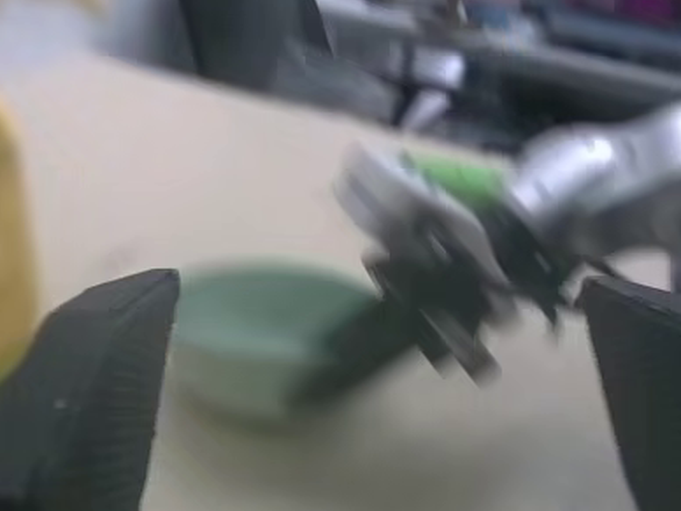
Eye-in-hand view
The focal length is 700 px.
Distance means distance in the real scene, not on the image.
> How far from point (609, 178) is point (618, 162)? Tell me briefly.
Straight line: 1.0 cm.
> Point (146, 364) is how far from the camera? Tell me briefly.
Roughly 8.6 cm from the viewpoint.
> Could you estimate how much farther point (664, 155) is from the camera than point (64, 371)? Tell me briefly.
Point (664, 155) is farther by 25.1 cm.
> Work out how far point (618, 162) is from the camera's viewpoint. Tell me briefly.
I'd say 32.7 cm.
